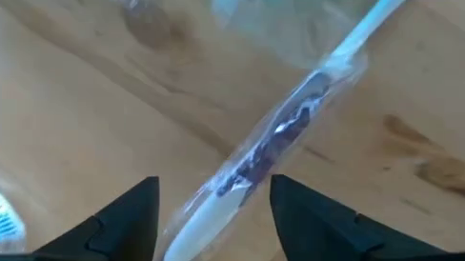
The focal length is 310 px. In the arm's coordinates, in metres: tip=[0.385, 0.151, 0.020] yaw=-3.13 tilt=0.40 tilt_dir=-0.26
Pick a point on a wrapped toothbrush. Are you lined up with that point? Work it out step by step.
Wrapped toothbrush: pixel (262, 168)
Where the gripper would land: (236, 165)
Offset right in the picture ≈ 0.011 m
Offset up in the picture ≈ 0.000 m
Picture right, in the arm's axes = (cos(yaw), sin(yaw)) = (cos(-3.13), sin(-3.13)) = (-1.000, -0.012)
Picture up, in the arm's axes = (-sin(yaw), cos(yaw)) = (0.012, -1.000)
Move = offset right × picture right + offset up × picture up = 0.011 × (-1.000, -0.012) + 0.000 × (0.012, -1.000) = (-0.011, 0.000) m
Goal = tip + move = (0.385, 0.151) + (-0.011, 0.000) = (0.374, 0.151) m
Length of the move = √((-0.011)² + 0.000²) = 0.011 m
Lined up (within 0.02 m)? 0.011 < 0.02, so yes
